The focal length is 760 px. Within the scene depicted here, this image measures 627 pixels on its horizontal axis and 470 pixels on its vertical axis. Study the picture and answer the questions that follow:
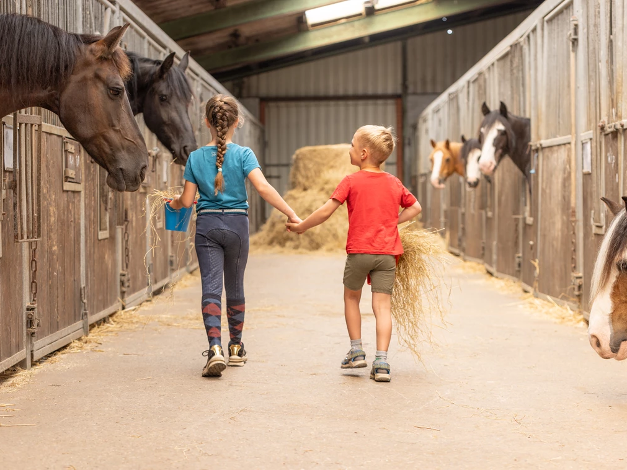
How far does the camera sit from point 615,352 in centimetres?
306

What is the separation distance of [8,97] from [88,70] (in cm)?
38

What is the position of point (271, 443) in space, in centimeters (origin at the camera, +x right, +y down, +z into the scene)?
(-15, 72, 263)

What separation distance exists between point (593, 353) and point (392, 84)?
16699mm

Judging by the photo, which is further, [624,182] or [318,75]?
[318,75]

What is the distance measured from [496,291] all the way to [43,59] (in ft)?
17.8

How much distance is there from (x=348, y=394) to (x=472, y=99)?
781cm

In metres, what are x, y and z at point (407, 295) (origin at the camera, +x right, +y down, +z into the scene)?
(0.50, 0.32, 4.04)

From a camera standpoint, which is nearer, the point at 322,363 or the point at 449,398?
the point at 449,398

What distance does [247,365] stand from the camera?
4.07 m

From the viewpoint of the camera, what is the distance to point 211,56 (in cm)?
1595

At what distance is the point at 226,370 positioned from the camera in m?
3.93

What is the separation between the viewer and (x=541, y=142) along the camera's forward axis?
22.4 feet

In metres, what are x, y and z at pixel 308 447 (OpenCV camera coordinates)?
(-0.02, 0.72, 2.59)

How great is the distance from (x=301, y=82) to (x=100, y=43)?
1754cm

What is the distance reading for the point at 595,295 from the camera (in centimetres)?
318

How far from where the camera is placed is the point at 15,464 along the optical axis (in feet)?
7.89

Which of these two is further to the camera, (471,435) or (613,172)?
(613,172)

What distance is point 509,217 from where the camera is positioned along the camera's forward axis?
325 inches

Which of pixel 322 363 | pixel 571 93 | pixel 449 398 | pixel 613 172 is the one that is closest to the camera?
pixel 449 398

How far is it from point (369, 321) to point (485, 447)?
10.2 feet

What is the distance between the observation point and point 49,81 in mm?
3410

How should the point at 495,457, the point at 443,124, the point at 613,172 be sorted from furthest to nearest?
the point at 443,124, the point at 613,172, the point at 495,457
